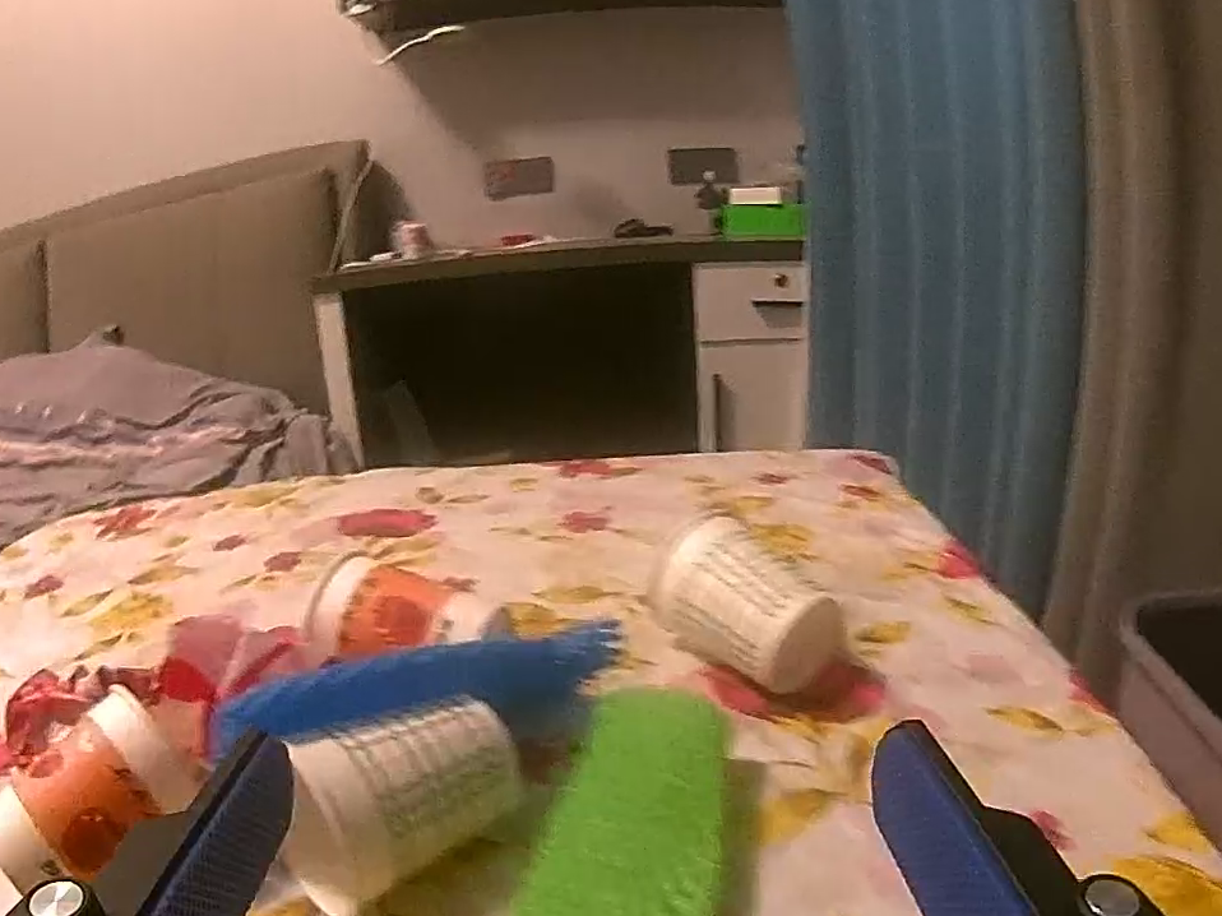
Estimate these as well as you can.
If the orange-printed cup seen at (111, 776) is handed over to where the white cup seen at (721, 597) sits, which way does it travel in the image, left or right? Right
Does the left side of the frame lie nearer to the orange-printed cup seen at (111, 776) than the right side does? Yes
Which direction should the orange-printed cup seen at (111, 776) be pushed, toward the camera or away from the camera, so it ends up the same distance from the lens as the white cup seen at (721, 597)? Away from the camera
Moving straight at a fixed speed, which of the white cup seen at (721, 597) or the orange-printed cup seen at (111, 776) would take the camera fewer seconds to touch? The orange-printed cup
